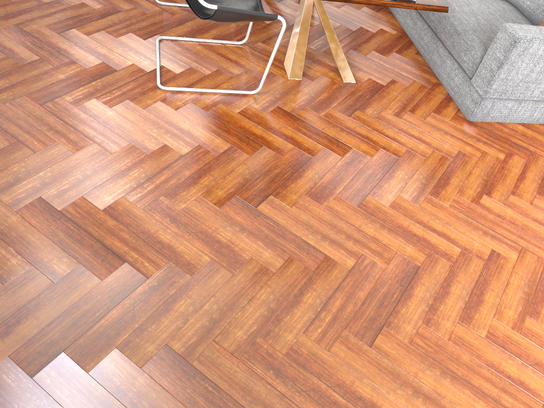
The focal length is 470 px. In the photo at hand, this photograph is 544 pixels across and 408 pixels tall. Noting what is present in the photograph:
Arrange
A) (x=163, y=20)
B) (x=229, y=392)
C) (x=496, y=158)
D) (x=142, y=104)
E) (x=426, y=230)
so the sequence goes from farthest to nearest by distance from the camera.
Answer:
(x=163, y=20) > (x=496, y=158) > (x=142, y=104) > (x=426, y=230) > (x=229, y=392)

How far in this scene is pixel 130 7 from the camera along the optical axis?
365 centimetres

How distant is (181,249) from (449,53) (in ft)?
8.78

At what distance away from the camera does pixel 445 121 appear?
3.33 m

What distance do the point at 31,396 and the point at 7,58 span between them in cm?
221

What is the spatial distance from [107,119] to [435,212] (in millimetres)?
1953

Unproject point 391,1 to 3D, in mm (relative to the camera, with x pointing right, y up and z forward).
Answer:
(677, 1209, 2674)

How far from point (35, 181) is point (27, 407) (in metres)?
1.12

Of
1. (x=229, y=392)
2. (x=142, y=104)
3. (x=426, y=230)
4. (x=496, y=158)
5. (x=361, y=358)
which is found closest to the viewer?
(x=229, y=392)

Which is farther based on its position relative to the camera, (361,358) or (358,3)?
(358,3)

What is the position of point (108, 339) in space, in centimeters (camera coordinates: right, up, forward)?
(-64, -49, 185)

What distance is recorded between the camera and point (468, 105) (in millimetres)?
3366

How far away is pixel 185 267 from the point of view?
2.13 meters

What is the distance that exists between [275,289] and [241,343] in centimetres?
31

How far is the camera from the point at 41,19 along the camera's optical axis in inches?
130

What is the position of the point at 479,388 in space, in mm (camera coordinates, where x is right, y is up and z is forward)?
(876, -732, 1984)

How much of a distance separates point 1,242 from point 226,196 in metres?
1.05

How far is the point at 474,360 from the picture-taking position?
207 cm

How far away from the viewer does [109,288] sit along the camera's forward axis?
2000 millimetres

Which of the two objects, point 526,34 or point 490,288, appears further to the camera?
point 526,34

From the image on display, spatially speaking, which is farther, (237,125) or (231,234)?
(237,125)

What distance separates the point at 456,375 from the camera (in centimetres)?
200

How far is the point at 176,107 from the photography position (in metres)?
2.91
